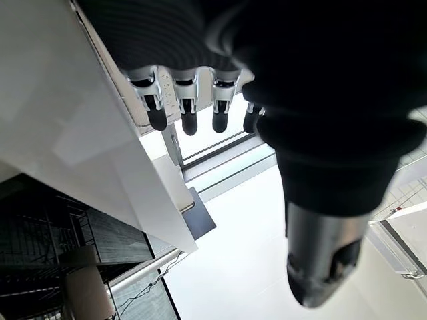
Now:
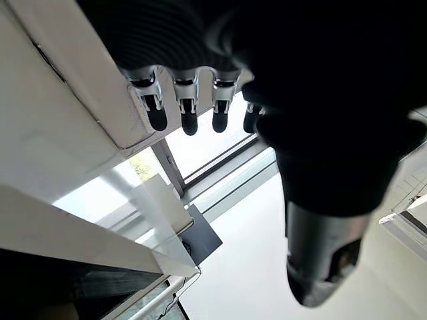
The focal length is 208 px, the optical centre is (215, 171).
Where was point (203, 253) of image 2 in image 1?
[197, 233]
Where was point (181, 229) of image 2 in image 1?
[184, 208]
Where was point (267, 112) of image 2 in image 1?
on the gripper
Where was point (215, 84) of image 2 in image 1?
on the gripper
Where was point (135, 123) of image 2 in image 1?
hidden
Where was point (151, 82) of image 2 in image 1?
on the gripper
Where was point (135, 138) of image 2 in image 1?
hidden
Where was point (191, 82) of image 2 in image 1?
on the gripper
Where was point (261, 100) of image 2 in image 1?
on the gripper
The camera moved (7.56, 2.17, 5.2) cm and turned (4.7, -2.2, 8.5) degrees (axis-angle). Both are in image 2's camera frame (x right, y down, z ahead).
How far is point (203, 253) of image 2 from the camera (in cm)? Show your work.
In image 1: (197, 233)
Lens distortion: small
Without the rotation = (197, 233) rotated by (-4.7, 2.2, -8.5) degrees = (215, 253)
Parallax in x = 215 - 203 = 12 px
Pixels from centre = 215 - 215 = 0 px
Depth = (focal length * move right - pixels from centre * move ahead) / parallax = (208 * 7.56 - 0 * 5.2) / 12 = (1572.48 - 0) / 12 = 1572.48 / 12 = 131.0 cm
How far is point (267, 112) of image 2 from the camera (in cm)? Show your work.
In image 1: it moves with the camera, so can't triangulate
Depth: about 6.1 cm
